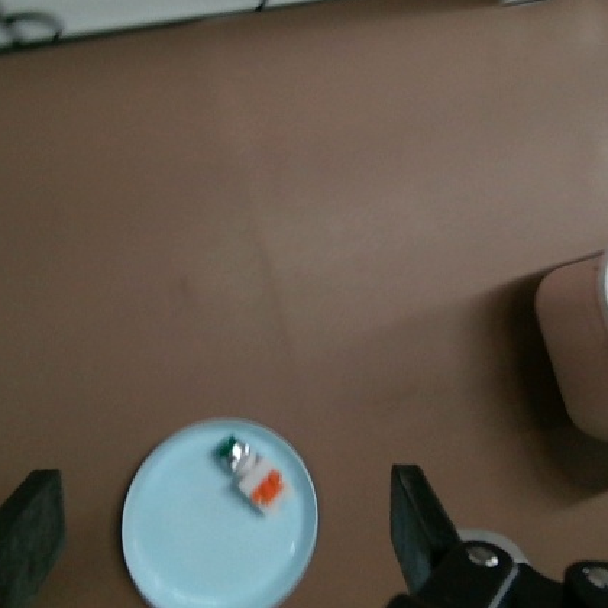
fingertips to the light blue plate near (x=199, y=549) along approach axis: 34.2 centimeters
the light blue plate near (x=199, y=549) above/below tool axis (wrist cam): 23.5 centimeters down
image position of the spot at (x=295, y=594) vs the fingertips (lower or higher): lower
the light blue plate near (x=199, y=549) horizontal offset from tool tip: 5.5 centimeters left
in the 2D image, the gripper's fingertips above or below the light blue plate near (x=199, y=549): above
